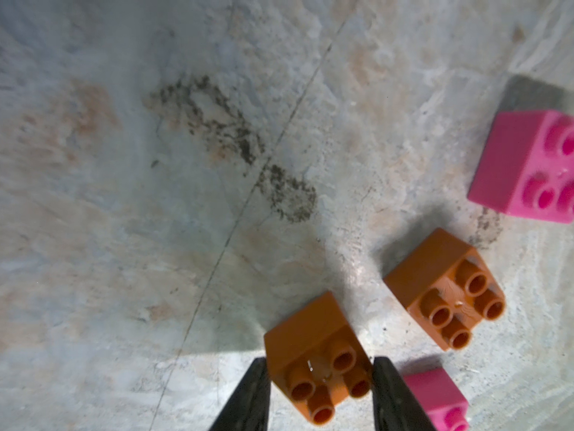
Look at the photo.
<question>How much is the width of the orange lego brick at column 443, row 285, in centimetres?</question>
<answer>3.2cm</answer>
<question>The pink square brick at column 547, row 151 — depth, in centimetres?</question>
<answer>7.9cm</answer>
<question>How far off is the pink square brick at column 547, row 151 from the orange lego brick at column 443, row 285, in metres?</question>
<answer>0.052m</answer>
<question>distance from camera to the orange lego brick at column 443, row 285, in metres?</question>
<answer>0.090m</answer>
